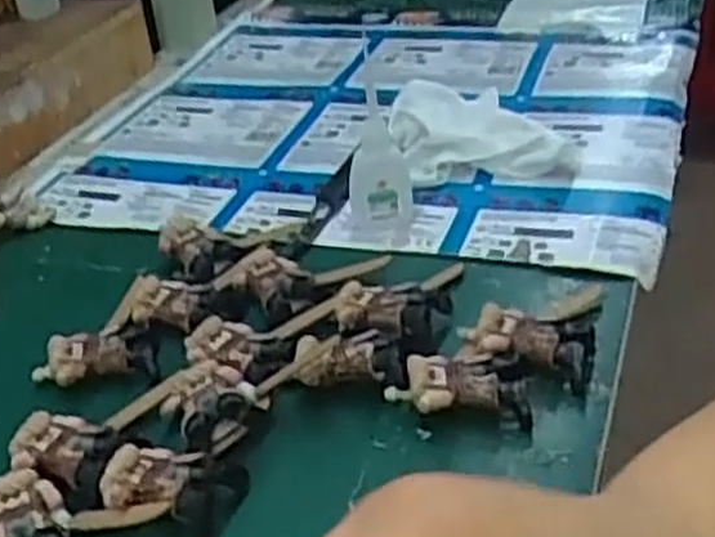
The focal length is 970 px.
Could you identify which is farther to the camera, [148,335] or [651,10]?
[651,10]

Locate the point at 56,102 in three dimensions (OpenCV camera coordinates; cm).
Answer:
(-23.1, -12.8, 73.2)

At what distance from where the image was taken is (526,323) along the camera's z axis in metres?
0.446

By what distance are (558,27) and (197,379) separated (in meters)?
0.511

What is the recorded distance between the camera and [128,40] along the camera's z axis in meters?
0.805

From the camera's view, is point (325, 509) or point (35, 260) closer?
point (325, 509)

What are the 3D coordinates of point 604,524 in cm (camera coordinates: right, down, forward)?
(5.7, 5.9, 22.6)

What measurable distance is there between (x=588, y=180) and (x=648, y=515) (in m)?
0.367

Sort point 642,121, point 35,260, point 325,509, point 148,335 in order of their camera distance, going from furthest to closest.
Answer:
point 642,121
point 35,260
point 148,335
point 325,509

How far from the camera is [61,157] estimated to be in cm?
68.8

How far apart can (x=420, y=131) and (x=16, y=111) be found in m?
0.293

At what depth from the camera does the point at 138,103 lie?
770 mm

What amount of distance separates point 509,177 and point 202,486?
299 millimetres

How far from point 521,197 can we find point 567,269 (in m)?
0.082

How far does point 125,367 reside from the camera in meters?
0.457

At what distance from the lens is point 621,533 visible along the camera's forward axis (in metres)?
0.227

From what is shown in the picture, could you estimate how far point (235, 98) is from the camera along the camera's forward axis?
2.461 feet

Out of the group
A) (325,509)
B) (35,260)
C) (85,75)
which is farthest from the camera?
(85,75)

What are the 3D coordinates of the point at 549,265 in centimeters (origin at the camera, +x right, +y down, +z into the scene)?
(10.1, -0.1, 51.3)

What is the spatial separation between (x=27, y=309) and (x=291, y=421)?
0.630ft

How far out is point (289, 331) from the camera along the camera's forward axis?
0.478 m

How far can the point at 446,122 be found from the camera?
623 millimetres

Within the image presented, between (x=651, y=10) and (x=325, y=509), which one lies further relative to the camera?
(x=651, y=10)
